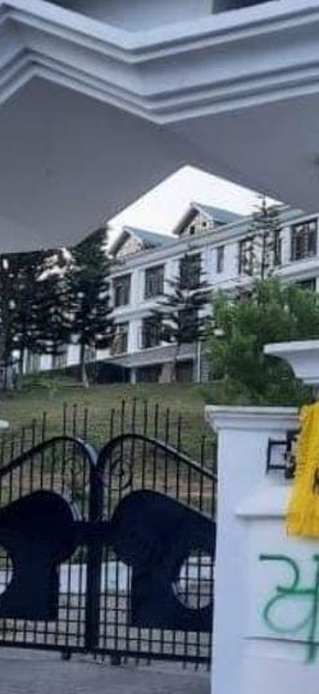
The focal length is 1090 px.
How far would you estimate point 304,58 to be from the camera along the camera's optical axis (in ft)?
25.2

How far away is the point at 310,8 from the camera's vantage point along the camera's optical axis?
7.46 m

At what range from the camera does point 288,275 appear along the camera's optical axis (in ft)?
43.1

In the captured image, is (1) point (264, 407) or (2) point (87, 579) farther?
(2) point (87, 579)

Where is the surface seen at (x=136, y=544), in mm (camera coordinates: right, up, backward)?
(-179, -1538, -8450)

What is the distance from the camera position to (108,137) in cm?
1045

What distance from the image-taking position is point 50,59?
30.6ft

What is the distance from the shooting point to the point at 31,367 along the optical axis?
16.9 metres

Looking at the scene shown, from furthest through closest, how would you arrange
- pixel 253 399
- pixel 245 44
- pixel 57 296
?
pixel 57 296 → pixel 253 399 → pixel 245 44

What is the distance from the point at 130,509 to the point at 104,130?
375 centimetres

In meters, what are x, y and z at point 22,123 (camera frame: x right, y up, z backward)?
(-1.29, 2.09, -10.30)

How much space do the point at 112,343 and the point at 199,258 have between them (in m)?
1.61

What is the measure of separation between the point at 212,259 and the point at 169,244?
26.8 inches

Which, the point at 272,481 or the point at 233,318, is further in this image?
the point at 233,318

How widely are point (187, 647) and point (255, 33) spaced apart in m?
4.64

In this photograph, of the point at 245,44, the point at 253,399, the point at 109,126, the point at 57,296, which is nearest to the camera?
the point at 245,44

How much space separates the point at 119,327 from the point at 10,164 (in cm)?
294

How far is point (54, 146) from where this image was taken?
10829 millimetres

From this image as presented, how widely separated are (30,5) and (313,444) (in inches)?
199

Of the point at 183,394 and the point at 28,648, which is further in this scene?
the point at 183,394

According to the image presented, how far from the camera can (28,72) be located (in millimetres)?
9513

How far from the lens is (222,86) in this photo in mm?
8213

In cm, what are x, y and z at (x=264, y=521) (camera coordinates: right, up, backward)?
(57, -95, -589)
